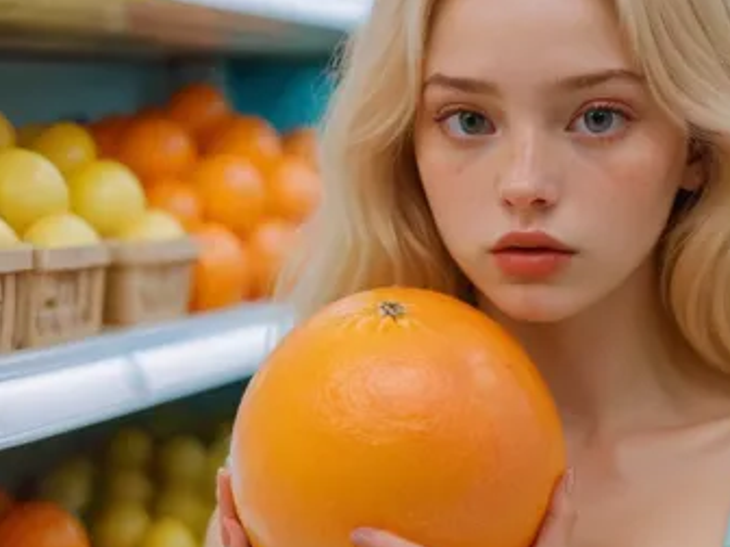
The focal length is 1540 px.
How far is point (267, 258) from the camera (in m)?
2.756
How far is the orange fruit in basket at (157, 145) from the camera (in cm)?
272.5
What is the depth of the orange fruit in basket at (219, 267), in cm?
257.2
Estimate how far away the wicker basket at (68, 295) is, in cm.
205.5
